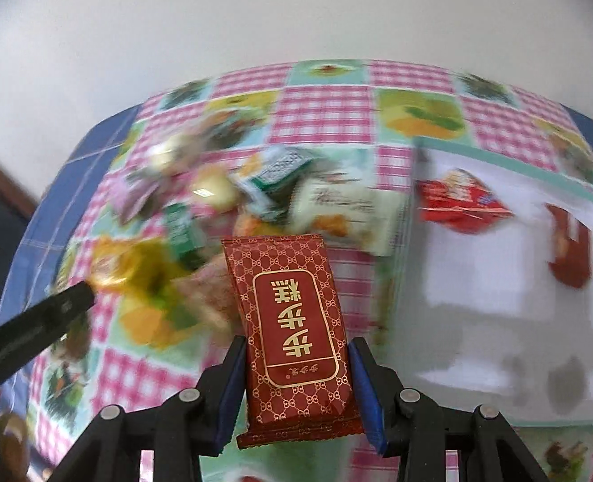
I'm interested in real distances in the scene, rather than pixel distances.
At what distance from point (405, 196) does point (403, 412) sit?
191mm

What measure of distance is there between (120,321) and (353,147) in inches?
11.82

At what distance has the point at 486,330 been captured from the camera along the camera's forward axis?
0.527 ft

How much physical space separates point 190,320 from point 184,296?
3.7cm

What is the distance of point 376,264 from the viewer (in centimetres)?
20.9

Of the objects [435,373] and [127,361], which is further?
[127,361]

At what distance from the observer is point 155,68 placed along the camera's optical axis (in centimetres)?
42.2

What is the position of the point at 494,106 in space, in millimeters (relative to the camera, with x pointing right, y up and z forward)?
(275, 199, 278)

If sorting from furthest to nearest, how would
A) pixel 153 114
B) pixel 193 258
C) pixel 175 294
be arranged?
1. pixel 153 114
2. pixel 175 294
3. pixel 193 258

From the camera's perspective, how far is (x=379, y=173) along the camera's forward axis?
0.843ft

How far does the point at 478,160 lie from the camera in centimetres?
22.3

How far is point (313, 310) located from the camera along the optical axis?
0.124m

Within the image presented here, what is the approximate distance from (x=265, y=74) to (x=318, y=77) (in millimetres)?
89

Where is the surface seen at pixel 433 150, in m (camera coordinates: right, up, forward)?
(0.133, 0.092, 0.237)

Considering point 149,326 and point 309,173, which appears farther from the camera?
point 309,173

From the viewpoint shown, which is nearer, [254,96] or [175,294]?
[175,294]

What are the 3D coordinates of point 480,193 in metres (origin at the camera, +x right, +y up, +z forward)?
(0.137, 0.039, 0.171)

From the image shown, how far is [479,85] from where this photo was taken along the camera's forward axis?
304mm

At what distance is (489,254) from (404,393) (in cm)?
17.9

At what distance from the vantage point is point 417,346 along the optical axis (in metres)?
0.168

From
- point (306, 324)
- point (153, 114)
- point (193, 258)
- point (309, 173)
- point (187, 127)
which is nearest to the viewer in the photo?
point (306, 324)

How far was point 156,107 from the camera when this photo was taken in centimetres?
42.3

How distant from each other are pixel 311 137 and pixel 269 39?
0.237m
